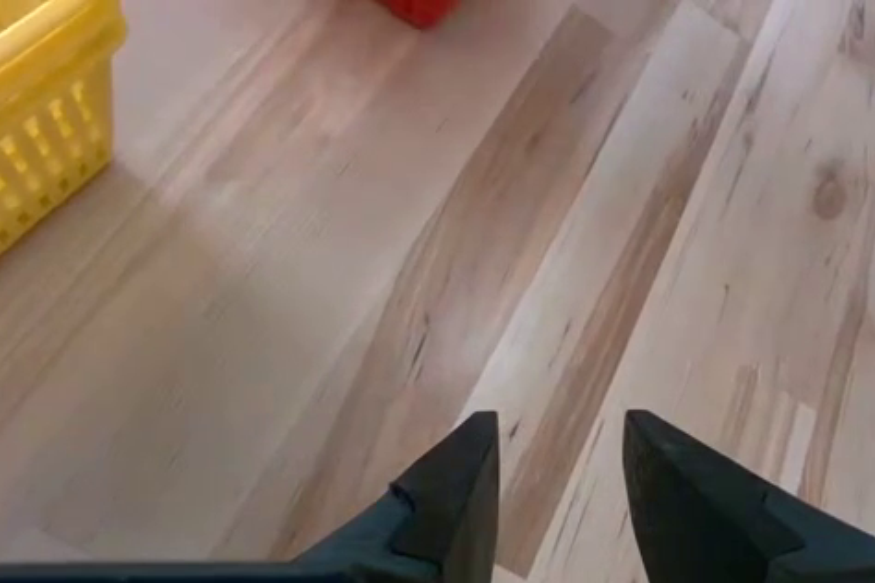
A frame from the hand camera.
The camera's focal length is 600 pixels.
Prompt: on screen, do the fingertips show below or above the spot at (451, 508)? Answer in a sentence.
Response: The fingertips appear above the spot at (451, 508) in the image.

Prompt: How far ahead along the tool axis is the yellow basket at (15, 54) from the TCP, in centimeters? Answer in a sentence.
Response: In the pointing direction, the distance still to close between the jaws and the yellow basket at (15, 54) is 3.9 centimeters.

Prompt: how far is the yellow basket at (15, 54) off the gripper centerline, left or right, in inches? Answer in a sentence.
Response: For the fingers to line up with the yellow basket at (15, 54), the hand should shift 4.5 inches to the left.

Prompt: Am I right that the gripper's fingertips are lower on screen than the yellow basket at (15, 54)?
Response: Yes.

